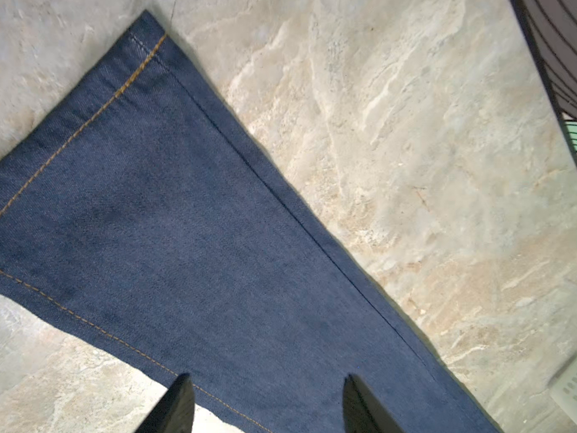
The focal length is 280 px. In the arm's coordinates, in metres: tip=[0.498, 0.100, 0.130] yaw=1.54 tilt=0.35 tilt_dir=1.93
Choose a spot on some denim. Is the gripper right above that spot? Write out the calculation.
Denim: pixel (137, 225)
Spot straight below the gripper: (216, 244)
Error right in the image ≈ -0.049 m
Error up in the image ≈ 0.020 m
Image right, in the arm's axes = (cos(yaw), sin(yaw)) = (cos(1.54), sin(1.54)) = (0.031, 1.000)
Image up, in the arm's axes = (-sin(yaw), cos(yaw)) = (-1.000, 0.031)
Move = error right × image right + error up × image up = -0.049 × (0.031, 1.000) + 0.020 × (-1.000, 0.031) = (-0.022, -0.048) m
Target = tip + move = (0.498, 0.100) + (-0.022, -0.048) = (0.476, 0.052) m
Distance to move = √((-0.022)² + (-0.048)²) = 0.053 m
Lined up (within 0.02 m)? 0.053 ≥ 0.02, so no
